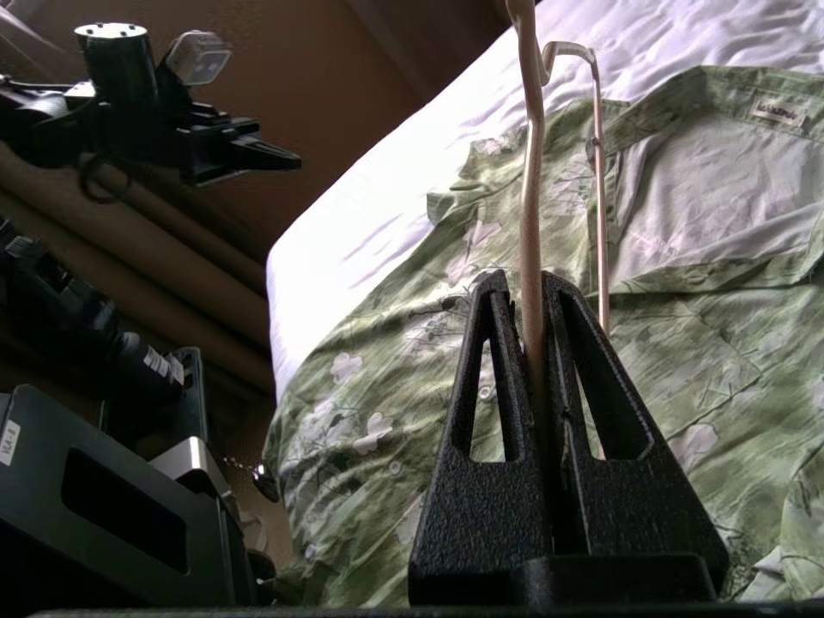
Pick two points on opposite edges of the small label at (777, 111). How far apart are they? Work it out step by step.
Physical size ≈ 4.7 cm
Edge pixels: (753, 104), (804, 119)
Size in the image = √((804 - 753)² + (119 - 104)²) = 53 px
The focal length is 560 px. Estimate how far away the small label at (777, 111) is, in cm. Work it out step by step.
Distance = focal length · physical size / size in the image = 560 · 4.7 / 53 = 49.7 cm
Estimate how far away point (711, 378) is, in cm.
38.8
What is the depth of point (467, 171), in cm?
72.9
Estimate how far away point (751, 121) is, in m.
0.487
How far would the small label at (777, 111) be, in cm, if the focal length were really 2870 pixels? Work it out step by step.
Distance = focal length · physical size / size in the image = 2870 · 4.7 / 53 = 254.5 cm
